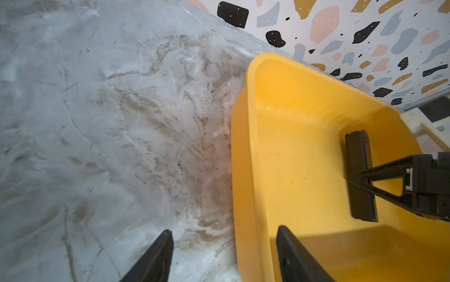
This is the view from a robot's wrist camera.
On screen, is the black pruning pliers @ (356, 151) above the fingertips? yes
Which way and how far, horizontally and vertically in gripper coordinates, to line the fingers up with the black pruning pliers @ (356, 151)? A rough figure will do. right: 0.22 m and down: 0.03 m
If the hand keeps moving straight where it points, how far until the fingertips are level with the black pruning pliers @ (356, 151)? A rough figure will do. 0.16 m
